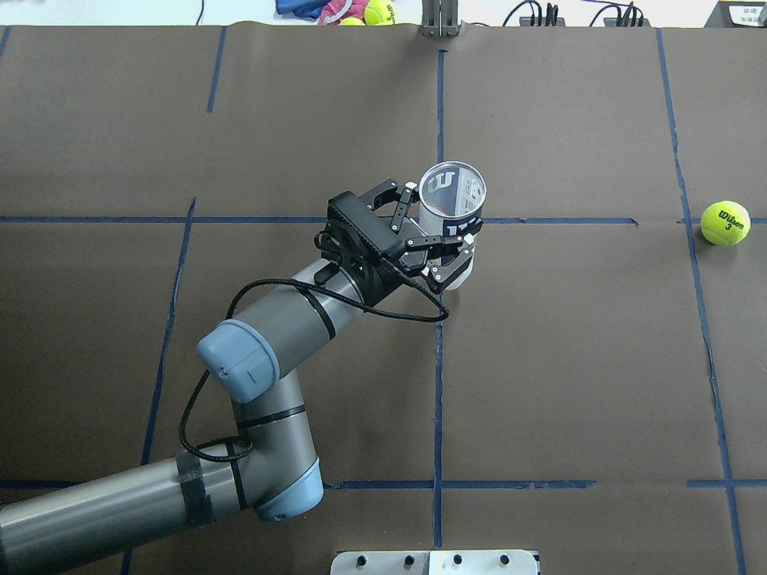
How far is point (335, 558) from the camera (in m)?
0.71
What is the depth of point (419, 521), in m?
0.74
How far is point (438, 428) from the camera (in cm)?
78.3
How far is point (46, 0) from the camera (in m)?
1.19
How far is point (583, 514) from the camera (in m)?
0.74
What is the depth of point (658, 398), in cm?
79.8
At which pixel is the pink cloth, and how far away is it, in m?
(330, 9), 1.166 m
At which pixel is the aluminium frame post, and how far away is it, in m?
(439, 17), 0.991 m
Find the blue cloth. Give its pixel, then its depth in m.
(311, 9), 1.173 m
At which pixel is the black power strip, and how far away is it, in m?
(527, 14), 1.145 m
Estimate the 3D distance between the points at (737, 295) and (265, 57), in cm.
89.9
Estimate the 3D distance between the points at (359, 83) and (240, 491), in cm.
70.7
